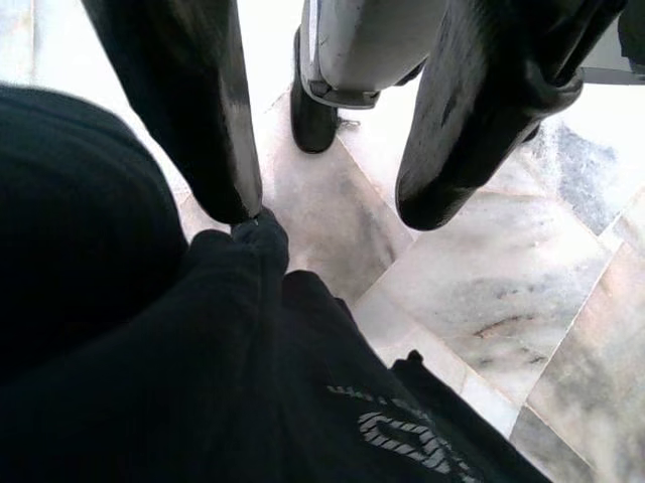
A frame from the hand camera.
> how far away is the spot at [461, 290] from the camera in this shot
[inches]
The depth is 27.0 in.
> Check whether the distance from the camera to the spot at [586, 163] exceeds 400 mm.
Yes
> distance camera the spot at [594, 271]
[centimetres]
It's 71.0 cm away.
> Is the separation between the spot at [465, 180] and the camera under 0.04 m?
No
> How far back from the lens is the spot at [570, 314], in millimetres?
Maybe 715 mm.
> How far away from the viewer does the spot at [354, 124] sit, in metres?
I'd estimate 0.635 m.
